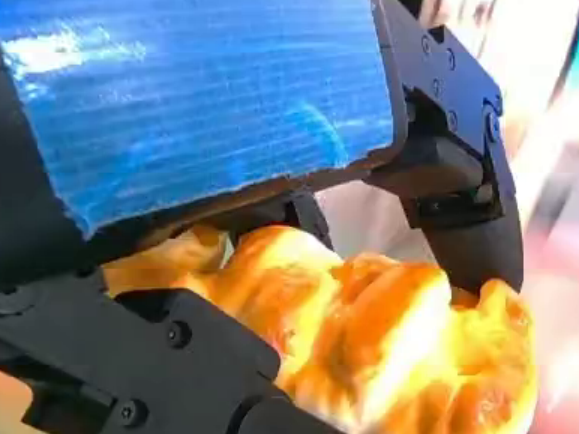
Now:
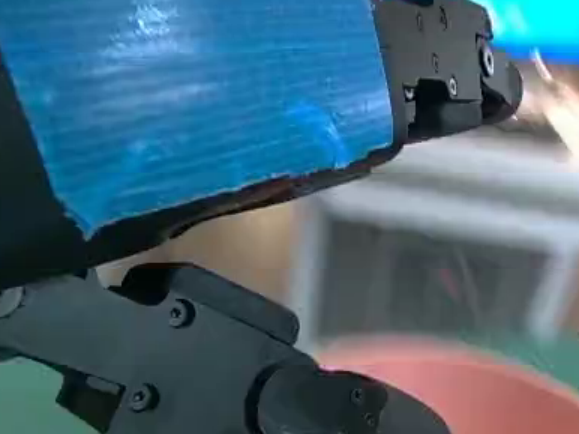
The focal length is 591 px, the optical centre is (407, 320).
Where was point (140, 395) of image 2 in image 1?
on the gripper
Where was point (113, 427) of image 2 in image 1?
on the gripper
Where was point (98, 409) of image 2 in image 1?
on the gripper
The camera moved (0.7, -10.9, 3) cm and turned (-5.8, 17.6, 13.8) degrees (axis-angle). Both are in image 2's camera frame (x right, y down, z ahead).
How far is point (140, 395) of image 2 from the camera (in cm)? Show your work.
Match in image 1: it moves with the camera, so can't triangulate
Depth ≈ 7.8 cm
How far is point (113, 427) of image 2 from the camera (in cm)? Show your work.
Match in image 1: it moves with the camera, so can't triangulate
Depth ≈ 7.5 cm
